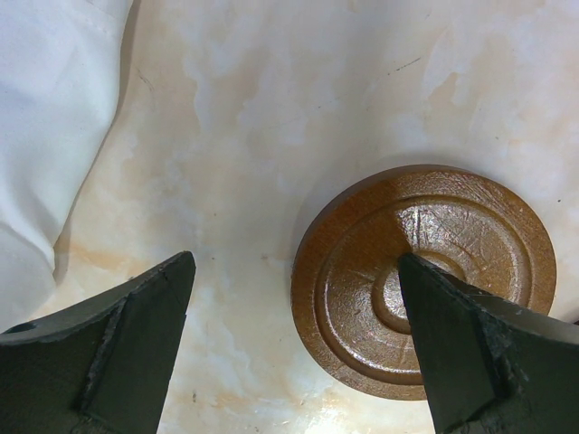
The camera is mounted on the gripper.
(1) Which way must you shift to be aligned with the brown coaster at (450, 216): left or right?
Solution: I'm going with right.
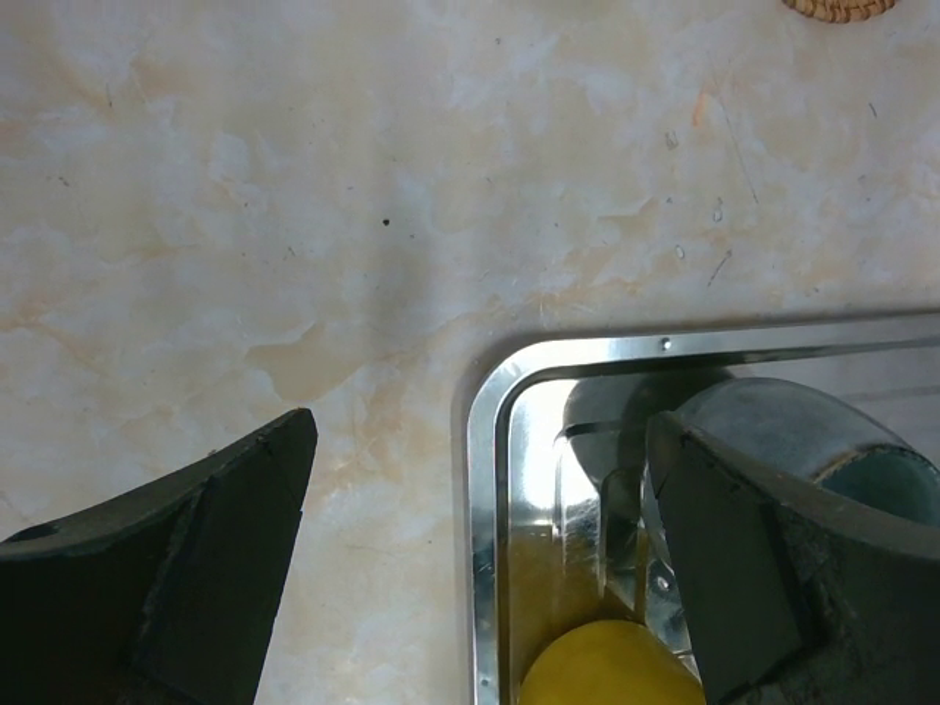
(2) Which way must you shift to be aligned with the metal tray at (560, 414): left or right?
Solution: I'm going with right.
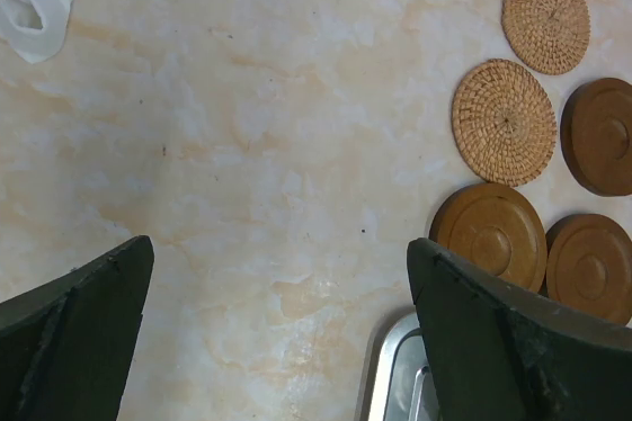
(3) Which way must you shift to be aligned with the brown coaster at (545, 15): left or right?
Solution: I'm going with right.
